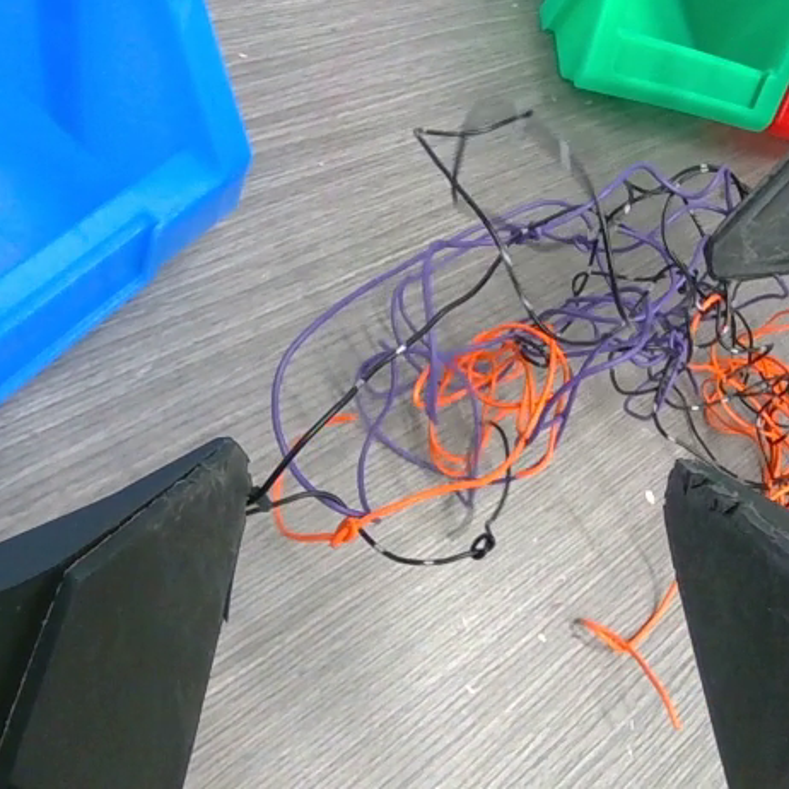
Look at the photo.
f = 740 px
<question>Work out how far left or right the blue bin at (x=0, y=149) is from the claw. Measure in centimeters. A rough figure will do. Reply in plain English.</question>
<answer>With respect to the gripper tips, the lateral displacement of the blue bin is 16 centimetres left.</answer>
<question>Please report the distance between the lens and the blue bin. Measure in centimeters. A rough figure will do. Reply in plain English.</question>
<answer>The range from the camera to the blue bin is 25 centimetres.</answer>
